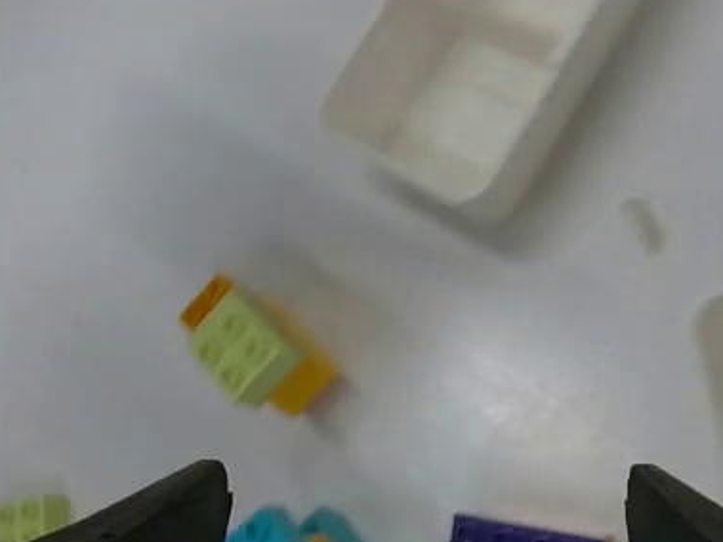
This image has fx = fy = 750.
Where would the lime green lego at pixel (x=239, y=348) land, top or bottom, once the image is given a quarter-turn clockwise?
Top

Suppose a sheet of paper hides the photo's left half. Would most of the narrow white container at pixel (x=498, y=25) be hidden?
No

